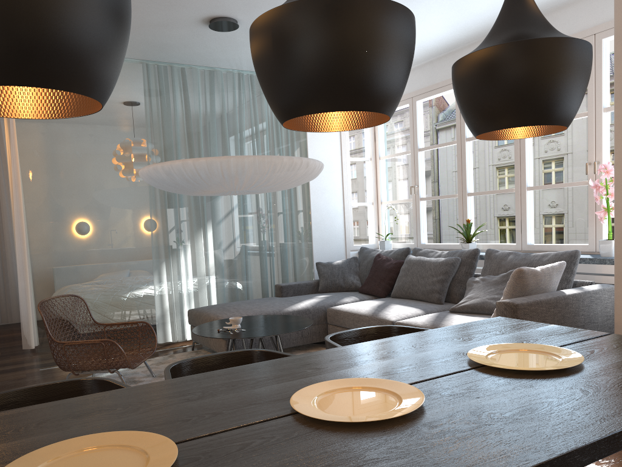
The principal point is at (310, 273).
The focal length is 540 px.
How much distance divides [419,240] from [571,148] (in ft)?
194

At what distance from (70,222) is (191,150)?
1.34 m

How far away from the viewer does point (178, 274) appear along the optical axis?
17.5 feet

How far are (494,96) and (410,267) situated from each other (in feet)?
11.2

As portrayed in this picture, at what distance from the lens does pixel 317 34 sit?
3.78ft

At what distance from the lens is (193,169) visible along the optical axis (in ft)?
12.1

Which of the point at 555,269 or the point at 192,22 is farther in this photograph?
the point at 192,22

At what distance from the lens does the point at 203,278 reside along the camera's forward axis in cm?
548

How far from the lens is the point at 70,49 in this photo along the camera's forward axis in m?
0.90

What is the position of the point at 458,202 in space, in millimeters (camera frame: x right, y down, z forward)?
(1485, -720, 5394)

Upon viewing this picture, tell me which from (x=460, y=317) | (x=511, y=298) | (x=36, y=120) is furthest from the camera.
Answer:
(x=36, y=120)

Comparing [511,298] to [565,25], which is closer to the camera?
[511,298]

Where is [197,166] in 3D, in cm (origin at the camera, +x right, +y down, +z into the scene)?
(-78, -73, 366)

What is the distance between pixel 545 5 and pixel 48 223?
14.9 ft

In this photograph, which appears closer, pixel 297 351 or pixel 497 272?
pixel 497 272

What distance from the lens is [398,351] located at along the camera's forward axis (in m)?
1.97

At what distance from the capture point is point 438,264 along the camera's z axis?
15.2 feet

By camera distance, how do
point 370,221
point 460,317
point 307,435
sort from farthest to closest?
point 370,221
point 460,317
point 307,435

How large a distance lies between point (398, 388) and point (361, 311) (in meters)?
2.99

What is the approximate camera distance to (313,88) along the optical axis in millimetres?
1202

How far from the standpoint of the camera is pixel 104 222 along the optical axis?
4.97 meters

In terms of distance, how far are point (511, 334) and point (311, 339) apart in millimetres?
2806

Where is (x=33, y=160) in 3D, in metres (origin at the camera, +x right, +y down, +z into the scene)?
(-2.40, -0.98, 4.65)
